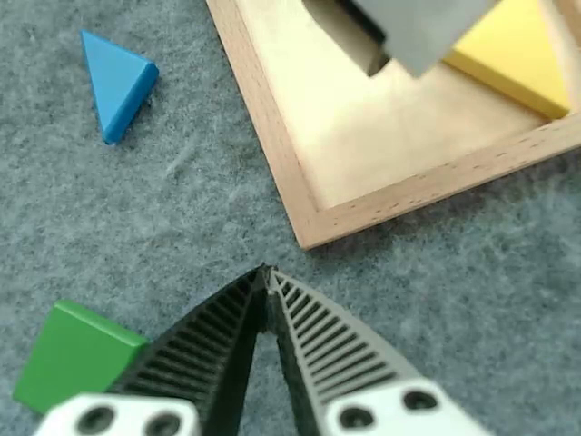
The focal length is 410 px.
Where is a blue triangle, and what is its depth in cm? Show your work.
Pixel: (116, 76)
Edge pixels: (92, 88), (158, 74)
Size in pixels = √((158 - 92)² + (88 - 74)²) = 67 px
Actual size ≈ 2.4 cm
Depth = focal length × actual size / size in pixels = 410 × 2.4 / 67 = 14.7 cm
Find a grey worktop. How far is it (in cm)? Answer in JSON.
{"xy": [454, 301], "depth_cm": 12.9}
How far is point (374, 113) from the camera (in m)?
0.140
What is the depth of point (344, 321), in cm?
9.5
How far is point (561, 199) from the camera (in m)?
0.129
